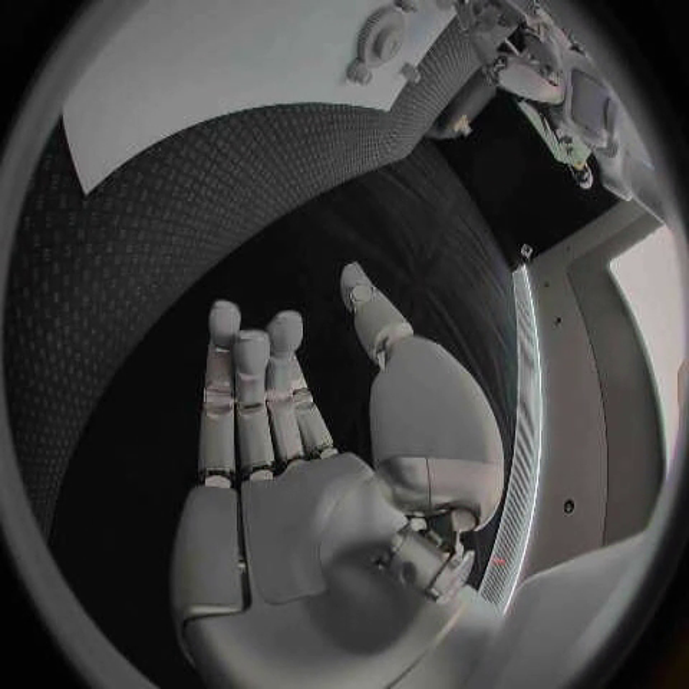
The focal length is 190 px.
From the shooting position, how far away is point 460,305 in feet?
3.309

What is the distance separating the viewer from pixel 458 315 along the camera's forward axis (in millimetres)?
975

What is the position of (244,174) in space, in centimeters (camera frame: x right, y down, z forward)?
(-9.2, -13.1, 14.7)

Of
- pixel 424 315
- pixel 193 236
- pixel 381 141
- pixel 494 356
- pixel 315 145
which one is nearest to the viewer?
pixel 193 236

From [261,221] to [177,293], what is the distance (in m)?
0.131

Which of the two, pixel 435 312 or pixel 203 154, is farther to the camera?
pixel 435 312

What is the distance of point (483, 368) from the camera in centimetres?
99.9

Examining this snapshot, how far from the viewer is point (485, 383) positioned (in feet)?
3.230

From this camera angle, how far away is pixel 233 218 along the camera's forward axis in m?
0.178

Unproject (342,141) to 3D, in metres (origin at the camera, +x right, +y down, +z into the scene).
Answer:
(0.004, -0.244, 0.231)

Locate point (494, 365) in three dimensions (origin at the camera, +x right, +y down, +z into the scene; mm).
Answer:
(1082, 121, 1099)

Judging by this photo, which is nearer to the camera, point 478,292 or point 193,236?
point 193,236

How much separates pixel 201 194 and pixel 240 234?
0.089 m

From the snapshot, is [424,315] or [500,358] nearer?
[424,315]

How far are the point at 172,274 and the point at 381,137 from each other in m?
0.413

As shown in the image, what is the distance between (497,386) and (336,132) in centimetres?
147.6

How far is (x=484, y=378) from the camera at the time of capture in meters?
0.989

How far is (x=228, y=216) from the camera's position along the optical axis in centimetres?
16.9

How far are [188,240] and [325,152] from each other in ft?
0.664

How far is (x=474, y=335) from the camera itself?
1.018 m

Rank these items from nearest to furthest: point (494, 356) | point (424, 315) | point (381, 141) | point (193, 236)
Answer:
point (193, 236) < point (381, 141) < point (424, 315) < point (494, 356)

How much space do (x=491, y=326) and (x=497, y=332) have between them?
0.120 meters

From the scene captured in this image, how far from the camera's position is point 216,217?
15.4 centimetres
